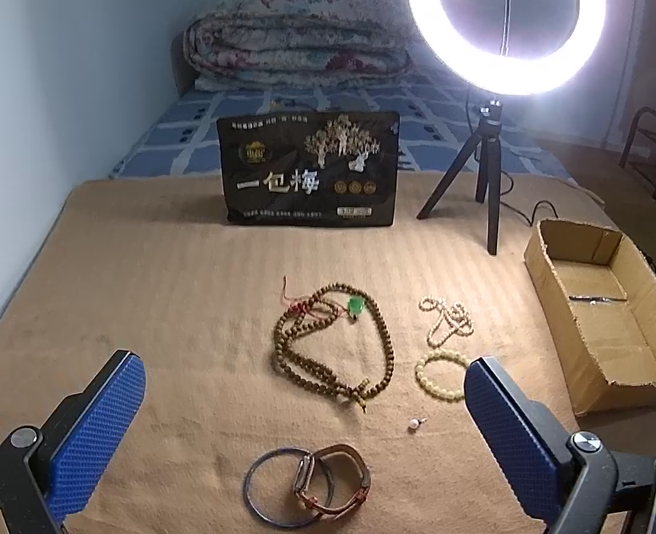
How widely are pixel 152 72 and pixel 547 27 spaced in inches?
36.00

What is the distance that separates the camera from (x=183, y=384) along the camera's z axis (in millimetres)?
337

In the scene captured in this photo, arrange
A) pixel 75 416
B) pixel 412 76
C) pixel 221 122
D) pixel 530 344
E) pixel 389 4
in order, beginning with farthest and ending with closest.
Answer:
pixel 412 76
pixel 389 4
pixel 221 122
pixel 530 344
pixel 75 416

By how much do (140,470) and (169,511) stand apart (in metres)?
0.045

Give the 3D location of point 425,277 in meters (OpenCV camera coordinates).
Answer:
(0.120, 0.013, 0.465)

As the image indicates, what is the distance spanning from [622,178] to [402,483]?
2.013m

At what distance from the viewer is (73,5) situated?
44.5 centimetres

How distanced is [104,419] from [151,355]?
307mm

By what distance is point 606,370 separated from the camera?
341mm

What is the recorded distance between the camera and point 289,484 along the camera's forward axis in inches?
10.84

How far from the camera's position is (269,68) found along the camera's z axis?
1054mm

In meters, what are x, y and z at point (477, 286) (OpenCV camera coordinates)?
(0.185, 0.025, 0.455)

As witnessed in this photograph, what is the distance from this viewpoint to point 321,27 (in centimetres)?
100.1

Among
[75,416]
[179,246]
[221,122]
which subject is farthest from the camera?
[179,246]

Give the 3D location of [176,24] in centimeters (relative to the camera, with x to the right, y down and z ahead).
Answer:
(-45.7, -74.4, 95.5)

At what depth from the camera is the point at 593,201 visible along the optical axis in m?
0.652

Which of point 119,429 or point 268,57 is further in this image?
point 268,57

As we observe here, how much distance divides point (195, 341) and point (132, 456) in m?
0.138

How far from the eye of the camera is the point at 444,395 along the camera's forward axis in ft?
1.110

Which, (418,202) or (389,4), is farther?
(389,4)

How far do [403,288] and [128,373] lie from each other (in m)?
0.381

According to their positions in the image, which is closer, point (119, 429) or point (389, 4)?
point (119, 429)

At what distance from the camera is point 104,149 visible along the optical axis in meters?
0.660
